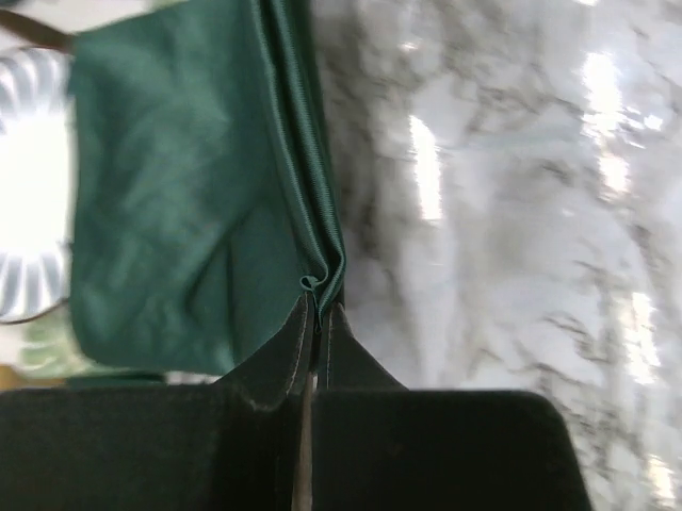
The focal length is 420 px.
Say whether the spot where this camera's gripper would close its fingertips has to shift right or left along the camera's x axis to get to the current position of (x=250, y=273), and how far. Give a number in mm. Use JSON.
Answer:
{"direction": "left", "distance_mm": 50}

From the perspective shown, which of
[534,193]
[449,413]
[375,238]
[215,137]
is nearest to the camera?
[449,413]

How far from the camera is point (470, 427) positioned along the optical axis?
31 millimetres

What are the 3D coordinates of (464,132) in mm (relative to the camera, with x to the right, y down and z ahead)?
(67, -71, 231)

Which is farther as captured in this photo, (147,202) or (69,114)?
(69,114)

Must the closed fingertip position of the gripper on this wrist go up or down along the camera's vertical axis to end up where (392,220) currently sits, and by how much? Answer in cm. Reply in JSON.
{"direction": "up", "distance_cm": 4.1}

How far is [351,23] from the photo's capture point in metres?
0.257

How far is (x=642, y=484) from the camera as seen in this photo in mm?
194

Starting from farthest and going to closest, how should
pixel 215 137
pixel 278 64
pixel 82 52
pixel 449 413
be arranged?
1. pixel 82 52
2. pixel 215 137
3. pixel 278 64
4. pixel 449 413

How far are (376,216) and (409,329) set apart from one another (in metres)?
0.067

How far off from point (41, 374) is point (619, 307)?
38.1 cm

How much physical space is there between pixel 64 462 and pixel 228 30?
29.0 cm

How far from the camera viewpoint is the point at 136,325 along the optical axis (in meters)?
0.272

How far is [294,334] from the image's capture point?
0.109 metres

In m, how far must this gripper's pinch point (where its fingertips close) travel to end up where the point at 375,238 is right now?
0.101

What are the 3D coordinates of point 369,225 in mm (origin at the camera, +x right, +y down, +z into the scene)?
(15, -21, 244)

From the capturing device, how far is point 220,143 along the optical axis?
0.267 m

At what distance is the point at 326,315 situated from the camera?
0.127 m

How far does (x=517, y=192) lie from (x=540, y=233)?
2.5 cm

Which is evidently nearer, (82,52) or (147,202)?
(147,202)

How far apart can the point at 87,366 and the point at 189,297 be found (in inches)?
4.02

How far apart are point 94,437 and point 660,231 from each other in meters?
0.240

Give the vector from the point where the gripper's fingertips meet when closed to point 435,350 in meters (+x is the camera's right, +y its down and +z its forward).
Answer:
(0.056, 0.030, 0.078)

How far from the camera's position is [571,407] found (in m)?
0.205

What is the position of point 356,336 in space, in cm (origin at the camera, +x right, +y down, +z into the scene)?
(0.7, 4.4, 24.1)

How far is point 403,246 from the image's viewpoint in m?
0.237

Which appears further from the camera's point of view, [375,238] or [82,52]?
[82,52]
